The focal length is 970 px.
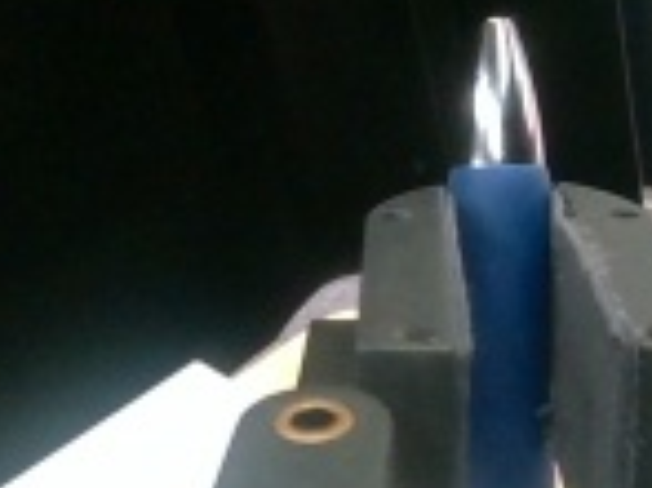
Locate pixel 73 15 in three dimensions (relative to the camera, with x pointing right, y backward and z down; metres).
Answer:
(-0.282, -1.113, -0.259)

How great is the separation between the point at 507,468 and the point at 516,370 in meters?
0.01

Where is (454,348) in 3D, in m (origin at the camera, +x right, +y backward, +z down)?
(0.011, -0.078, 0.008)

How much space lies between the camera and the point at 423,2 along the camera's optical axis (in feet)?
4.38

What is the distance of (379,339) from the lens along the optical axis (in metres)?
0.08

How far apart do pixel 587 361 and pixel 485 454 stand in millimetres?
23

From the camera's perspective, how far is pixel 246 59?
4.163ft

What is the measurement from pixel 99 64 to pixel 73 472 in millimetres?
774

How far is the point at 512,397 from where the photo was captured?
0.10 m

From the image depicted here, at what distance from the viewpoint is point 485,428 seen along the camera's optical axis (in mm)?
103

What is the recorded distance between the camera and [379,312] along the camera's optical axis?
83 millimetres

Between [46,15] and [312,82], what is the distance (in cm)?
38.1

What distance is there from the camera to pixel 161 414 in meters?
0.47

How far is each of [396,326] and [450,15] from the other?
1.34m

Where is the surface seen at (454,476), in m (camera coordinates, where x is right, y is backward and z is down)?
(0.011, -0.080, 0.019)

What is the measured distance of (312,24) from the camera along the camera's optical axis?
132.0 cm

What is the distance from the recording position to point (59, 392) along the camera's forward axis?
1192 mm

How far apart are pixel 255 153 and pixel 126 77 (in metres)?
0.21
